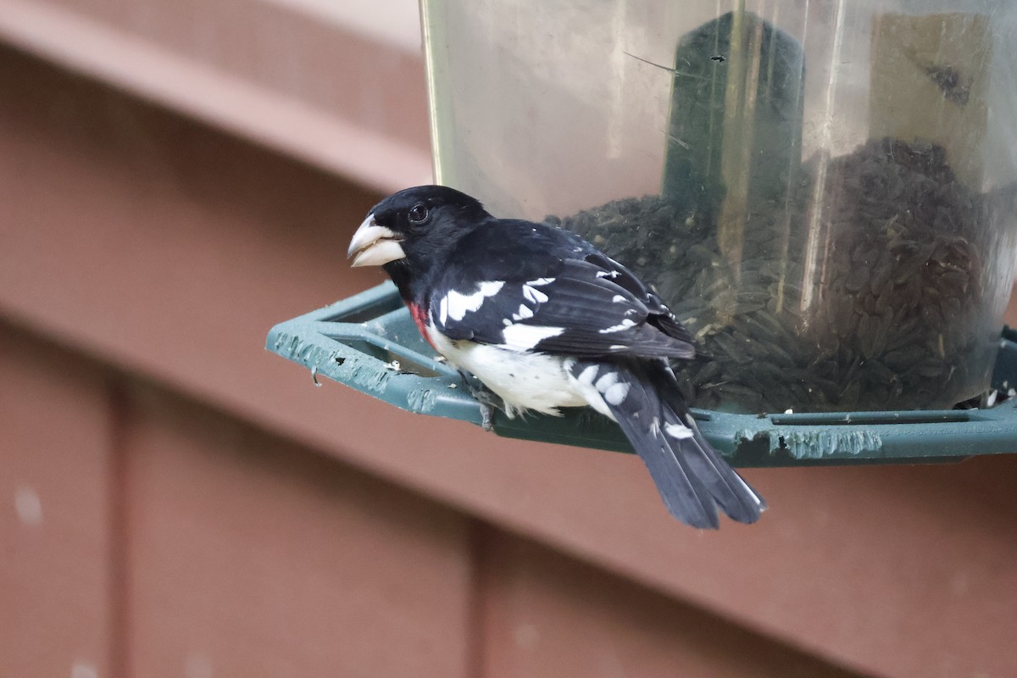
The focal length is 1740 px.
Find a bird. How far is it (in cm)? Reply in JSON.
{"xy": [551, 331], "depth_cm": 58.3}
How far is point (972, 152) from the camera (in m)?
0.617
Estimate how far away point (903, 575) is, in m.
0.775
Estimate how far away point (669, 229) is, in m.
0.623
